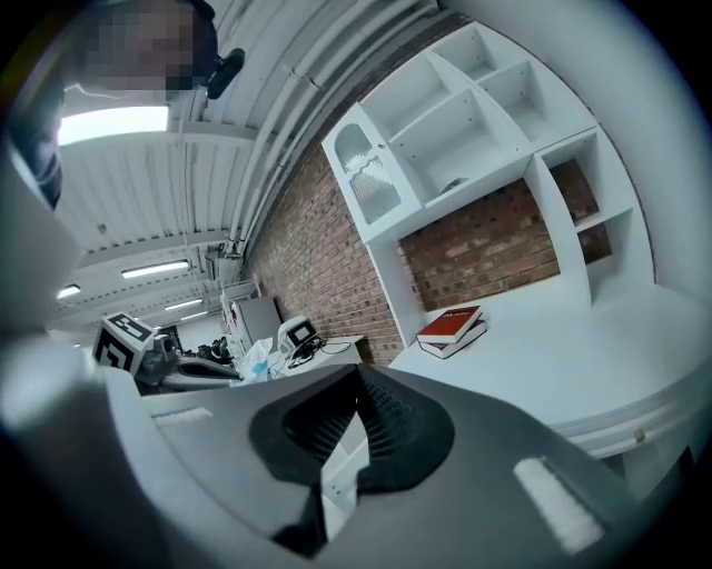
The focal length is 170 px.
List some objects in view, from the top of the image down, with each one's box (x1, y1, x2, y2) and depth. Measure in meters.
red book: [417, 306, 482, 345], 0.548 m
white electronic device: [278, 316, 316, 357], 1.258 m
red book: [418, 319, 487, 359], 0.495 m
white plastic bag: [239, 338, 273, 386], 0.173 m

